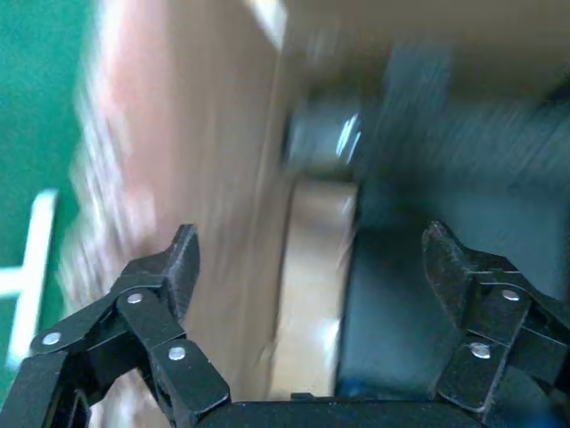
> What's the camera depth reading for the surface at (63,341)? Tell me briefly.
It's roughly 3.8 inches from the lens.
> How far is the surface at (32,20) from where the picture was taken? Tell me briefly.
15.6 inches, roughly.
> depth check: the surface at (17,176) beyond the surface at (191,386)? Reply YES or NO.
YES
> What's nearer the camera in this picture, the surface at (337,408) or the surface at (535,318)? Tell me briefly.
The surface at (337,408) is the nearer one.
